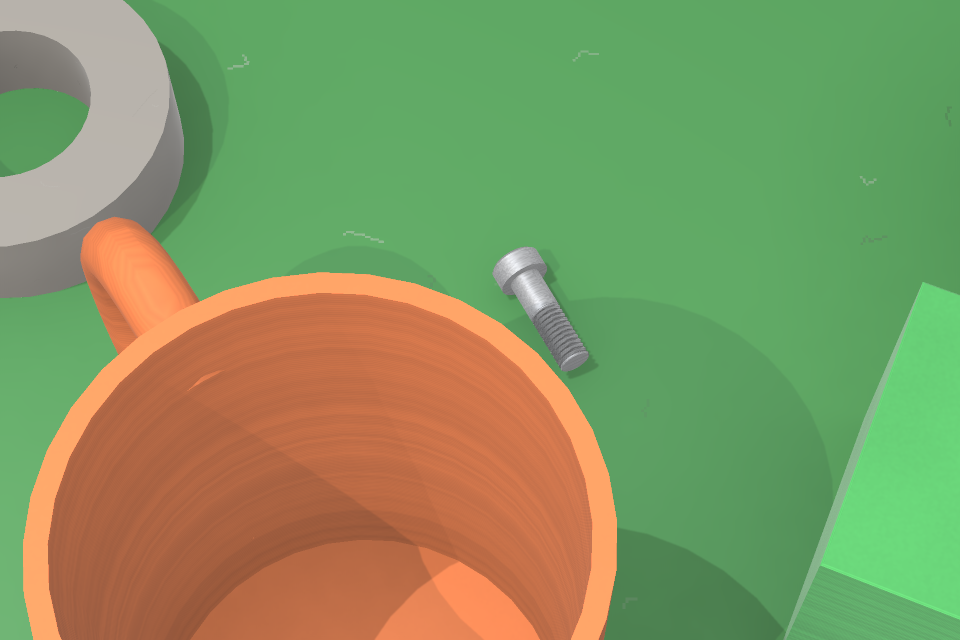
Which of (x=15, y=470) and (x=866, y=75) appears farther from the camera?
(x=866, y=75)

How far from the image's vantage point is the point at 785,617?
1.065ft

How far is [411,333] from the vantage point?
25.4 cm

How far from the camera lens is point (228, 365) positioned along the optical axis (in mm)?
258

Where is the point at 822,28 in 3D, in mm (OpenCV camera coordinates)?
(68, -58, 380)

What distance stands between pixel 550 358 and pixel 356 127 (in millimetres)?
62

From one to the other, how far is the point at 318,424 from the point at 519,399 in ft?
0.144

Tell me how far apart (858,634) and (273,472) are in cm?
9.3

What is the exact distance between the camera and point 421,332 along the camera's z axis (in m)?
0.252

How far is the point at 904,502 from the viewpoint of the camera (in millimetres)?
278

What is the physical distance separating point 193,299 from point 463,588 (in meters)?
0.086

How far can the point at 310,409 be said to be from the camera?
0.278 meters

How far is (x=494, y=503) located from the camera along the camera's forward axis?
0.953ft

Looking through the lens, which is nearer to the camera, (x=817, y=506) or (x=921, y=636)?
(x=921, y=636)

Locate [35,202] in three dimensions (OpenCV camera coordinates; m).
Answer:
(-0.079, -0.021, 0.340)

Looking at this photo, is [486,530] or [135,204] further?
[135,204]

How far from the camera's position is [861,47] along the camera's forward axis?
1.240 ft
